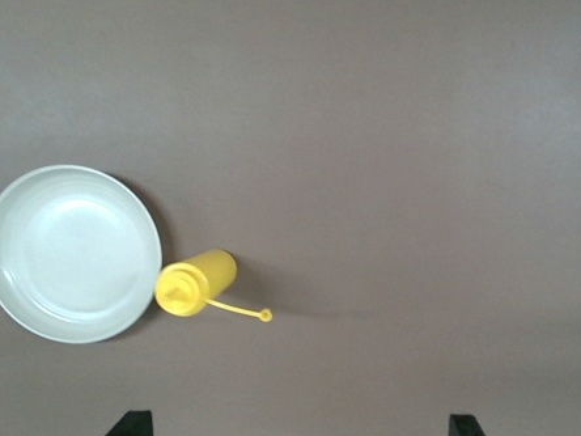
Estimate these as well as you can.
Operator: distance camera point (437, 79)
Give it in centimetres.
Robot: about 56.0 centimetres
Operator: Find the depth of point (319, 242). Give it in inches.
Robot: about 22.8 inches
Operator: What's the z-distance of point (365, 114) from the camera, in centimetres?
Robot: about 56.9 centimetres
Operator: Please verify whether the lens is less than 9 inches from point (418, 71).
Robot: no
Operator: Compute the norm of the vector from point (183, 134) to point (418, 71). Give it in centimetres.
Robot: about 27.2 centimetres
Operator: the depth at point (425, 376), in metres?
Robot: about 0.577 metres
